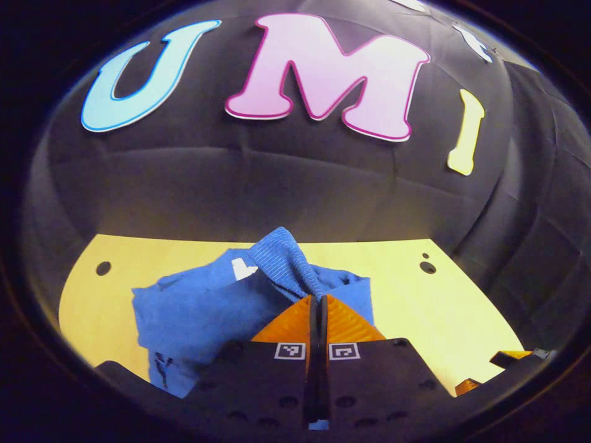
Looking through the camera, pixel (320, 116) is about 0.289 meters away.
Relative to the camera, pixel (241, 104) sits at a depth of 0.260 meters.
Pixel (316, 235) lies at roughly 0.482 meters from the camera.
